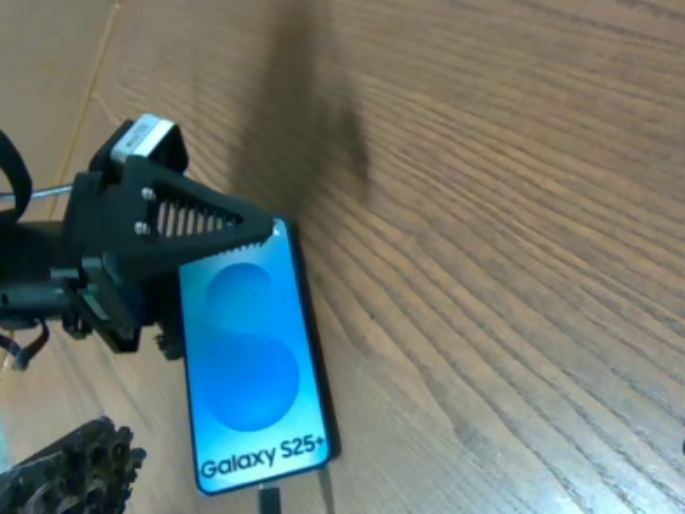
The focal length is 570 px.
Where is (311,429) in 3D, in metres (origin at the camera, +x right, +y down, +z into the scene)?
(-0.016, 0.093, 0.310)

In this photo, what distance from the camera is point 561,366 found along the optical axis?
0.23 meters

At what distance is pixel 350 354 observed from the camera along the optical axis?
1.045 feet

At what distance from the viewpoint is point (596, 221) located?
8.80 inches

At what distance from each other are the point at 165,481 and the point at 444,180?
1.066 ft

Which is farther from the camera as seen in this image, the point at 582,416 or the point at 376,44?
the point at 376,44

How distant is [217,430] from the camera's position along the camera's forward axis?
0.32 m

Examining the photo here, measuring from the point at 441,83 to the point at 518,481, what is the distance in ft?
0.65

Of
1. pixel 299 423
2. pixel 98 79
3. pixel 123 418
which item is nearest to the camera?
pixel 299 423

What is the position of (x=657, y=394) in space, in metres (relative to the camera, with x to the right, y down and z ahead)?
(0.115, 0.050, 0.198)

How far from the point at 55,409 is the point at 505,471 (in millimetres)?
569

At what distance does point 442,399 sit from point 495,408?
2.9 centimetres

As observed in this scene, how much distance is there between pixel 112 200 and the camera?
281 mm

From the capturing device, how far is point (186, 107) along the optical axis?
0.52m

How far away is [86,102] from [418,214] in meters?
0.61

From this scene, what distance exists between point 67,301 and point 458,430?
0.21 metres

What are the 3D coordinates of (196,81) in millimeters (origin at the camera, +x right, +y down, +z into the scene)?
(-130, -158, 517)

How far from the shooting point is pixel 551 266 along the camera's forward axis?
0.774 ft

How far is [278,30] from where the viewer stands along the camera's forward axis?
1.399 ft

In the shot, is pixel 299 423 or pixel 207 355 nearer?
pixel 299 423

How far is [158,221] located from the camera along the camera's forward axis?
11.62 inches

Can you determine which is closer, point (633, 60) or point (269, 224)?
point (633, 60)

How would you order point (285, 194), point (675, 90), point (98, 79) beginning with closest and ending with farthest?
point (675, 90) → point (285, 194) → point (98, 79)
